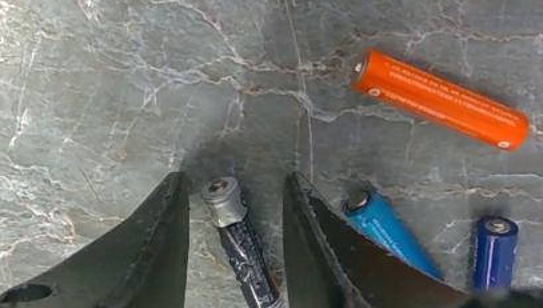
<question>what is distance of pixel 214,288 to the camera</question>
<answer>0.168 meters</answer>
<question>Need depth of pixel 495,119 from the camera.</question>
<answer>0.137 meters</answer>
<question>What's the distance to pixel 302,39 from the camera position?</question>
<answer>0.136 meters</answer>
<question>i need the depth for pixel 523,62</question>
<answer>0.140 meters</answer>
